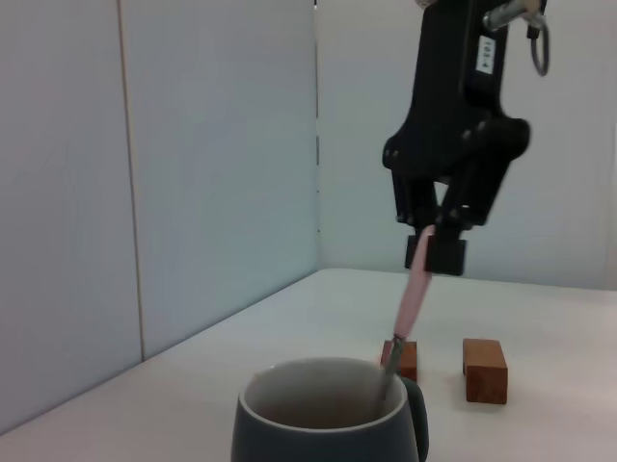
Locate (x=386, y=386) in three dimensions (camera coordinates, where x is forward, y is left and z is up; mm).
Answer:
(285, -41, -74)

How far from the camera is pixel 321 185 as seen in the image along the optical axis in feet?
2.83

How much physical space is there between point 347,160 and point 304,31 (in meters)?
0.18

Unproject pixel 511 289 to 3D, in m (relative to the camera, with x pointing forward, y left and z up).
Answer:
(0.744, -0.264, -0.070)

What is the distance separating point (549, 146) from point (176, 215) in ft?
1.56

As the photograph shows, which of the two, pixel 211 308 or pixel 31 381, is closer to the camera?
pixel 31 381

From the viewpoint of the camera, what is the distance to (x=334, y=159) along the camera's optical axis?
851 mm

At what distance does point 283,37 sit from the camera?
73.1 cm

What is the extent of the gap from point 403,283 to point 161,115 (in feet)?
1.33

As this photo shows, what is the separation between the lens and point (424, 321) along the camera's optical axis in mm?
631

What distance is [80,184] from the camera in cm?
45.7

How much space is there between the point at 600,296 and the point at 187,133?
512 mm

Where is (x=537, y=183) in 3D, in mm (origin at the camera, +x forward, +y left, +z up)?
(757, -301, 64)

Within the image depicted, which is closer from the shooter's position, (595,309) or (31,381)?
(31,381)

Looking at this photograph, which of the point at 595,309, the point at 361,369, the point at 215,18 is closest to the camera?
the point at 361,369

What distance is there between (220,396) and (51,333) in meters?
0.14

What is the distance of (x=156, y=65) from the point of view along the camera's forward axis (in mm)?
524

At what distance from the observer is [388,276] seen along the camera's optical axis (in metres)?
0.83

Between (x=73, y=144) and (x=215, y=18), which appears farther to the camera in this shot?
(x=215, y=18)

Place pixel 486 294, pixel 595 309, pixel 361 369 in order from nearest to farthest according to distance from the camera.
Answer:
pixel 361 369 → pixel 595 309 → pixel 486 294

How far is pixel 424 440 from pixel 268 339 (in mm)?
294

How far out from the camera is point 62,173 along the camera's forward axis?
1.443 feet

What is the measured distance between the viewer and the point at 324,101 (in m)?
0.84
